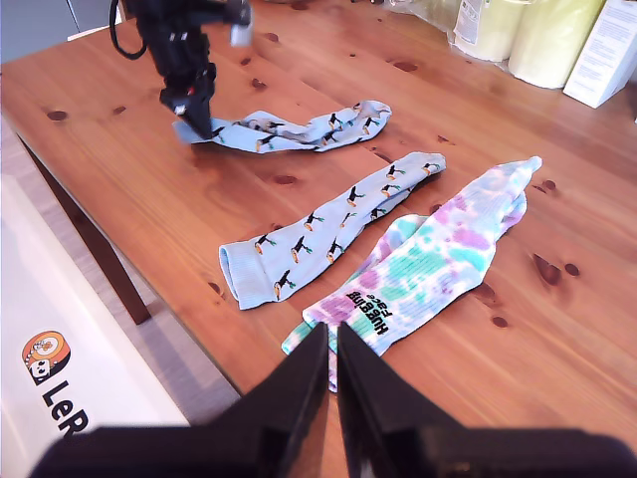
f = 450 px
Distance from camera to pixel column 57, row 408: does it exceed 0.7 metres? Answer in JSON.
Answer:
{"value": false}
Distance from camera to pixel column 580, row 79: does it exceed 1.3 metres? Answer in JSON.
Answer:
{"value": false}
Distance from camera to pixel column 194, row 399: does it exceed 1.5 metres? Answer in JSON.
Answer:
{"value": false}
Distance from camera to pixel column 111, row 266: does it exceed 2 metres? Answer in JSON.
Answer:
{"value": false}
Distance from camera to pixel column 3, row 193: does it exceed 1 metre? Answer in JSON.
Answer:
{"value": false}
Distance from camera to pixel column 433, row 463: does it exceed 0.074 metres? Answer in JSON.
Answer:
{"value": false}
